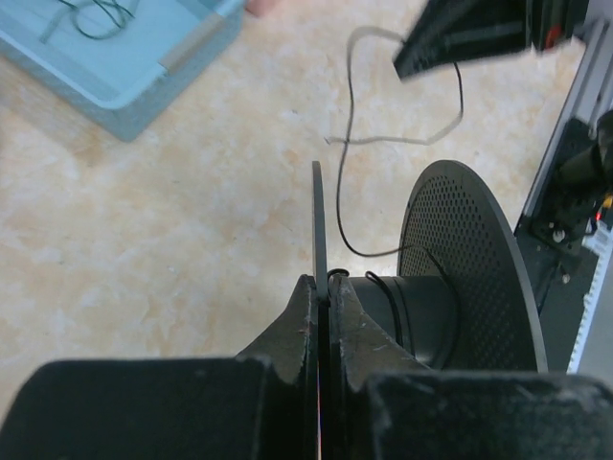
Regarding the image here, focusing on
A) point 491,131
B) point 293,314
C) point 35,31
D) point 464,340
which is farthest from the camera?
point 491,131

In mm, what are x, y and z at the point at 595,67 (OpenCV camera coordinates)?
(438, -246, 600)

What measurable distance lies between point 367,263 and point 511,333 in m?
0.318

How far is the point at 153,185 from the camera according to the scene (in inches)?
16.96

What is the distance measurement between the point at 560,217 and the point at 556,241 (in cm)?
3.1

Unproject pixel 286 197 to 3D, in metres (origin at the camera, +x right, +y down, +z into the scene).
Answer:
(-0.021, -0.035, 0.454)

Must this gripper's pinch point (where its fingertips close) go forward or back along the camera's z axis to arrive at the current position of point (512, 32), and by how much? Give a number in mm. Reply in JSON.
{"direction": "forward", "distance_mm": 85}

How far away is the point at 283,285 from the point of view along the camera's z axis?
429 mm

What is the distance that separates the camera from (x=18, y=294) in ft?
1.251

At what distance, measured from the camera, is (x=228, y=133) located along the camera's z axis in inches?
18.15

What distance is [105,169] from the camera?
1.397 ft

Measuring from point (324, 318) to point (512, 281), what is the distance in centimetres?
7.2

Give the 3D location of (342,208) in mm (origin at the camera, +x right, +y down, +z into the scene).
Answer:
(41, -24, 463)

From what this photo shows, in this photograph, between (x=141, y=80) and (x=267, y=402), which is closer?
(x=267, y=402)

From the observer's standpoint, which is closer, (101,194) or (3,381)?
(3,381)

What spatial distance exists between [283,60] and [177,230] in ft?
0.789

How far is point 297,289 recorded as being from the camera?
0.411 feet

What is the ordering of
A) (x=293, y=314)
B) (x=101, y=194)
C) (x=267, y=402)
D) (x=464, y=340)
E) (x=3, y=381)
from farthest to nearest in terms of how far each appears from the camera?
(x=101, y=194) → (x=3, y=381) → (x=464, y=340) → (x=293, y=314) → (x=267, y=402)

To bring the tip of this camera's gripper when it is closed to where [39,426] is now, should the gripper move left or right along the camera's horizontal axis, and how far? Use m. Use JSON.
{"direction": "left", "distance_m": 0.028}

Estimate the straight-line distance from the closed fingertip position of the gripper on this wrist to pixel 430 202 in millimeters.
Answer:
83

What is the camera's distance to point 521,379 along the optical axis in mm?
32

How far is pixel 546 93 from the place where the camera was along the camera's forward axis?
568mm

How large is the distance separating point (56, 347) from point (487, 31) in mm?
420

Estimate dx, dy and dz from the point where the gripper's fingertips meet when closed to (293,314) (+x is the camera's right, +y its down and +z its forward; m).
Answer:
(-0.011, 0.002, -0.045)

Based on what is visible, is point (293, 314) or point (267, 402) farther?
point (293, 314)

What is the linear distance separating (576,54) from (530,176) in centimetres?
24.4

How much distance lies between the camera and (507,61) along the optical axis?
570mm
